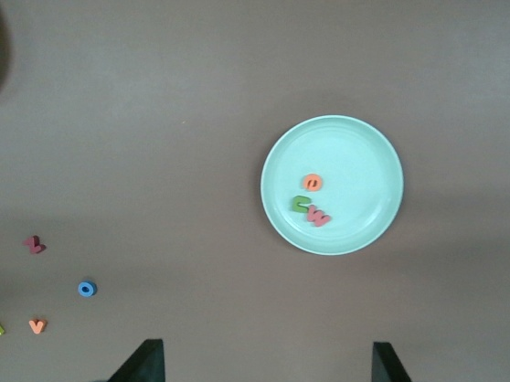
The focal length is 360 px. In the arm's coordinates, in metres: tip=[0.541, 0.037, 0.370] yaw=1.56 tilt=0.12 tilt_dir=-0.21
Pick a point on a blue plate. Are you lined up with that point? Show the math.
Blue plate: at (340, 148)
Where the gripper would land: (290, 204)
Error right in the image ≈ 0.072 m
Error up in the image ≈ 0.080 m
Image right, in the arm's axes = (cos(yaw), sin(yaw)) = (cos(1.56), sin(1.56)) = (0.011, 1.000)
Image up, in the arm's axes = (-sin(yaw), cos(yaw)) = (-1.000, 0.011)
Move = error right × image right + error up × image up = 0.072 × (0.011, 1.000) + 0.080 × (-1.000, 0.011) = (-0.079, 0.073) m
Goal = tip + move = (0.541, 0.037) + (-0.079, 0.073) = (0.462, 0.110) m
Length of the move = √((-0.079)² + 0.073²) = 0.108 m
Lined up (within 0.02 m)? 0.108 ≥ 0.02, so no
